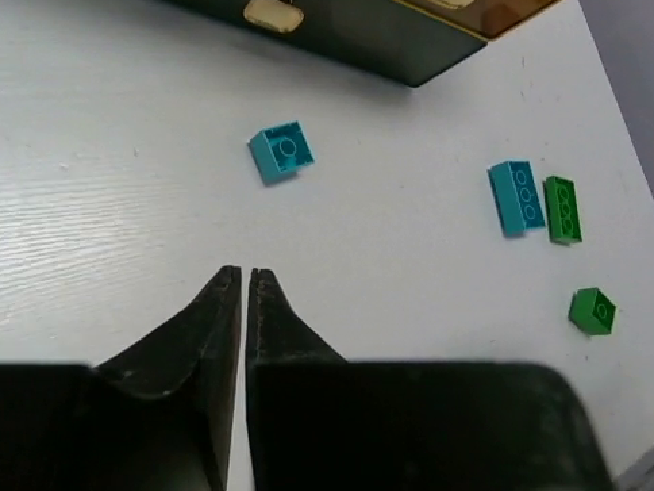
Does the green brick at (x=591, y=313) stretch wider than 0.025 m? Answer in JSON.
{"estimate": true}

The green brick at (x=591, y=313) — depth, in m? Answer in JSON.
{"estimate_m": 0.479}

